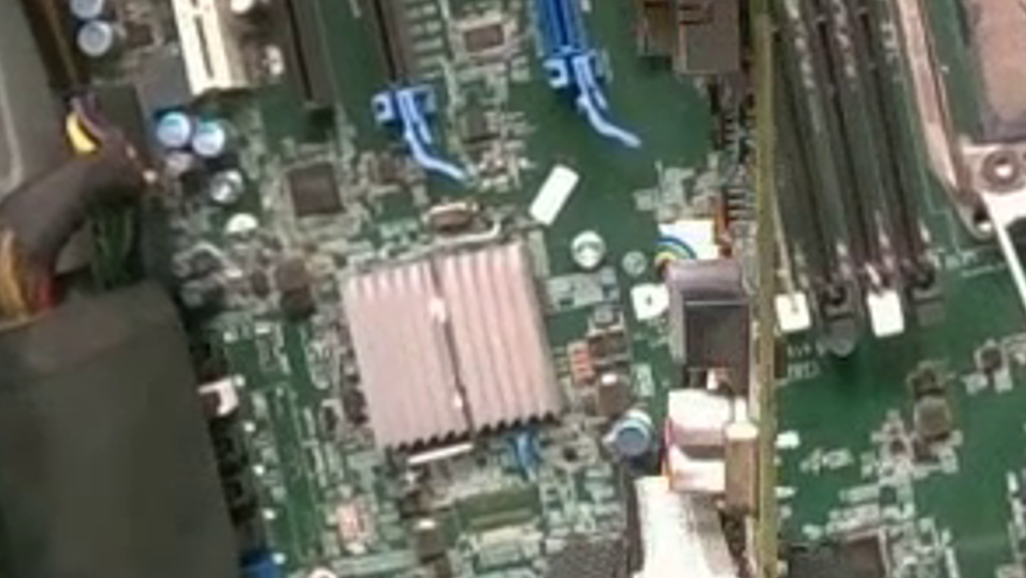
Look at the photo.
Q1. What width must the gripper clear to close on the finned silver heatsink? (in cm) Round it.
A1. 4 cm

